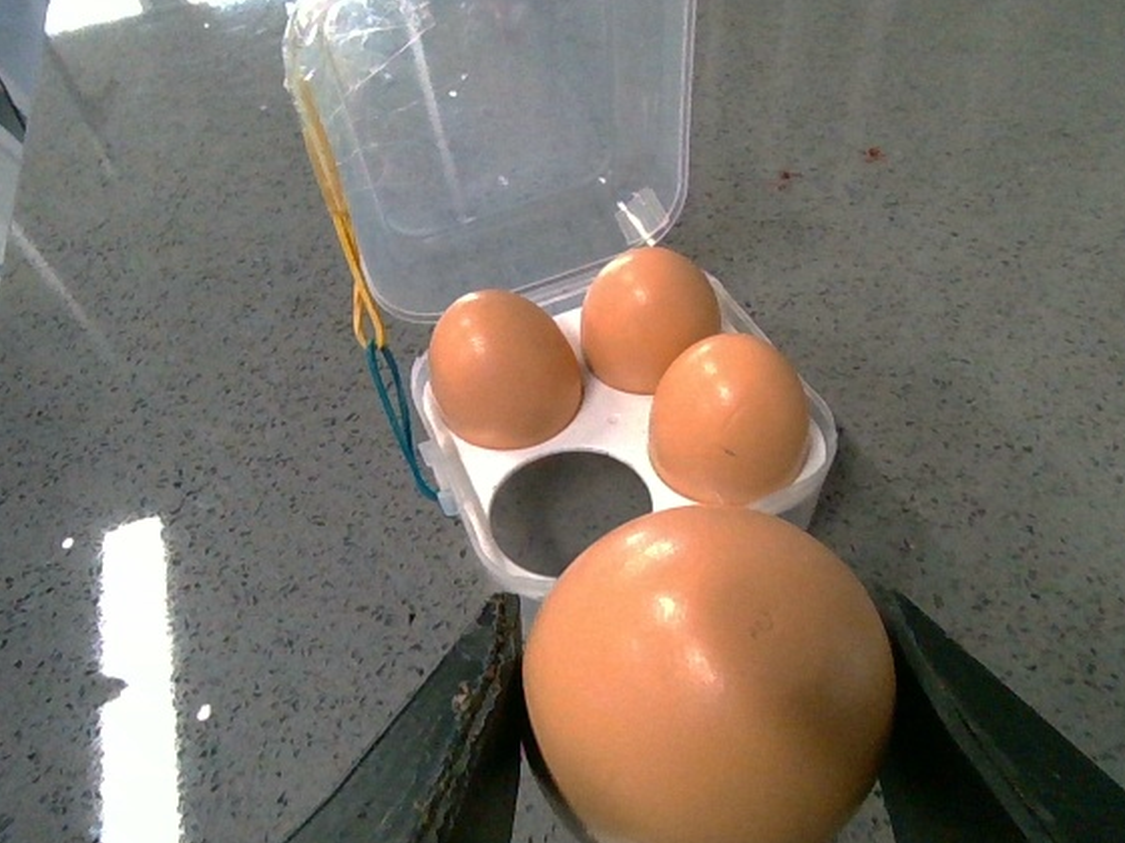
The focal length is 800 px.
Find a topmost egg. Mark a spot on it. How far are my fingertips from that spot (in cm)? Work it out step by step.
Where the fingertips would meet: at (673, 619), depth: about 10.0 cm
Topmost egg: at (651, 304), depth: about 22.0 cm
Ahead = object depth - fingertip depth = 22.0 - 10.0 = 12.0 cm
Right of the fingertips: about 0.3 cm
Down from the fingertips: about -6.0 cm
Distance = sqrt(ahead^2 + right^2 + down^2) = sqrt(12.0^2 + 0.3^2 + (-6.0)^2) = 13.4 cm
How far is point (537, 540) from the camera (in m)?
0.22
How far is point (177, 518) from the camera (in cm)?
25.2
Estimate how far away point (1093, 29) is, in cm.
45.5
